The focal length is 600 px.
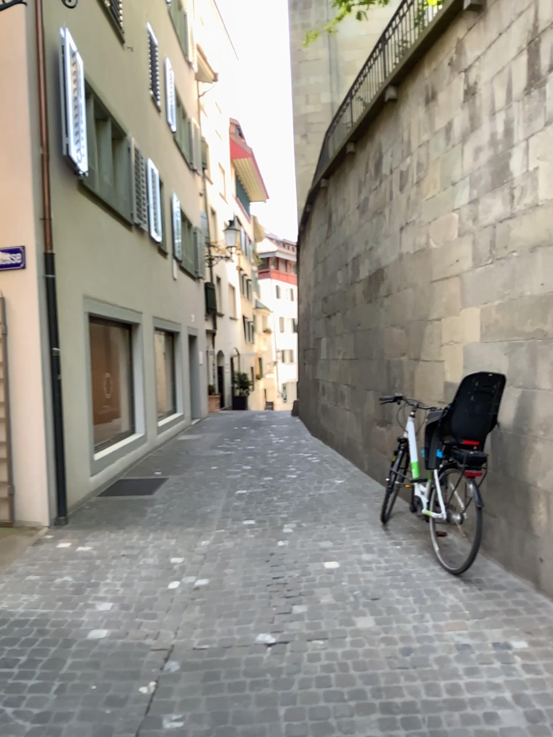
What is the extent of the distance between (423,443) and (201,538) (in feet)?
6.43

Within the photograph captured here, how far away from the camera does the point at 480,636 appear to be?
3096 millimetres

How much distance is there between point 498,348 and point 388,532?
68.3 inches

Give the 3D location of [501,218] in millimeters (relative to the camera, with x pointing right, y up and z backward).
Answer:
(1476, 975, -3990)

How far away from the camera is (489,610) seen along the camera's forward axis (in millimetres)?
3361

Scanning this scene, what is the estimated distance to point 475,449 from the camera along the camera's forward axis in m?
4.00

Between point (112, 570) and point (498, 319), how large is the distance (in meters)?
3.18

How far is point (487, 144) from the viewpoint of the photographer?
422 centimetres

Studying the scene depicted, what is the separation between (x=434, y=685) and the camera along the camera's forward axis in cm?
271

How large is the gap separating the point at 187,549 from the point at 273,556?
707mm

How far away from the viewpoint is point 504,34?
401 cm

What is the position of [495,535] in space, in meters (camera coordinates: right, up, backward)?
(1.48, -1.15, -4.10)

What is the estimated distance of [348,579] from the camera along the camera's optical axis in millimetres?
3951

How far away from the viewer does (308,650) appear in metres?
3.09

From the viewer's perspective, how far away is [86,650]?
3.19m

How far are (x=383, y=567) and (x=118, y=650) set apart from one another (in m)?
1.81

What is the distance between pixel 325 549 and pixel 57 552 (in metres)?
2.04

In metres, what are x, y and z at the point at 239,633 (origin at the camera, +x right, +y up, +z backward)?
(-0.21, -1.47, -3.33)
